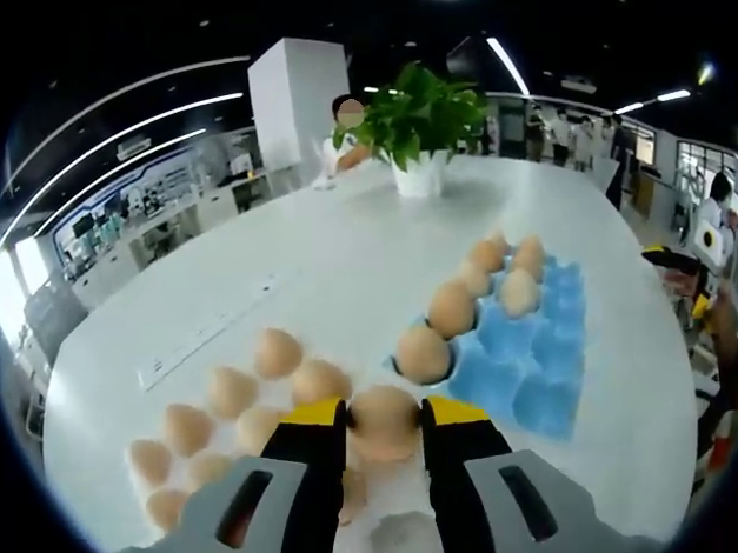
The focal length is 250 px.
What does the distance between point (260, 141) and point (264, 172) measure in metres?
1.08

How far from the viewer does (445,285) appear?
206 millimetres

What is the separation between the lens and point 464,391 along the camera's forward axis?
0.506 feet

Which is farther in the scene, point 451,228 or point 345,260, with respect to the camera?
point 451,228

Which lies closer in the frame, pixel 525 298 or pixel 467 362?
pixel 467 362

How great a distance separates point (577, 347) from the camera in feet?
0.47

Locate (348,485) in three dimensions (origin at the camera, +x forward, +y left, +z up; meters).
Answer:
(0.098, 0.012, -0.111)

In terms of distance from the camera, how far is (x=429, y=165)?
562 mm

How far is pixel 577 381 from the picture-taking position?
12.1cm

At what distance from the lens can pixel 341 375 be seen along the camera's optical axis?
0.526 ft

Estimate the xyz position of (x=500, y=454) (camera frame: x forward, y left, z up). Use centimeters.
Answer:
(5.6, -4.2, -5.7)

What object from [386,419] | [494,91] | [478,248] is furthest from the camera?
[494,91]

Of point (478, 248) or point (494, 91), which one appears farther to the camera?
point (494, 91)

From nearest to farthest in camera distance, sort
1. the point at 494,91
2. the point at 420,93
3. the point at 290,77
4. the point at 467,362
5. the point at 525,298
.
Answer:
the point at 467,362 < the point at 525,298 < the point at 420,93 < the point at 290,77 < the point at 494,91

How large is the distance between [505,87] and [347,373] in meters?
7.02

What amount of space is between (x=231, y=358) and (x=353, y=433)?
0.20 m

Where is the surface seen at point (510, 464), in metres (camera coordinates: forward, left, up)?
(0.050, -0.042, -0.056)

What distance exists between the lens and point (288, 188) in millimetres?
3048

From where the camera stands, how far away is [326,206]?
0.68 meters

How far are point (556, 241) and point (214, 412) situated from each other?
1.728 ft

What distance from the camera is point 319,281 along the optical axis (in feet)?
1.13

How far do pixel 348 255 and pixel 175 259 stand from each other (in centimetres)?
56.4

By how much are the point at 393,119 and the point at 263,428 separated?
1.859 feet
